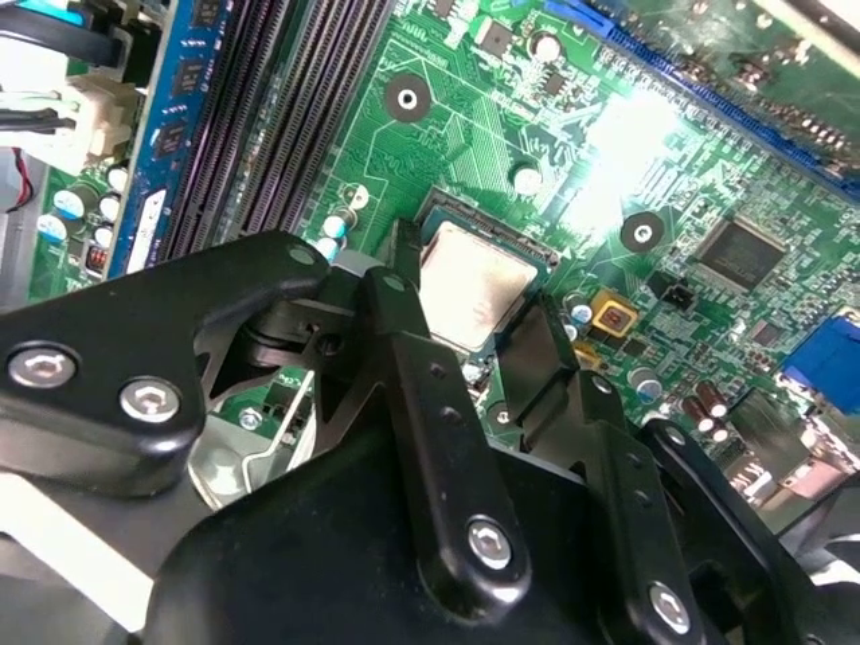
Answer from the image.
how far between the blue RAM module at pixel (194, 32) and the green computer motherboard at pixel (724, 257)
Around 14.9 cm.

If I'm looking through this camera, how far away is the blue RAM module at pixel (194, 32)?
Around 11.0 cm.

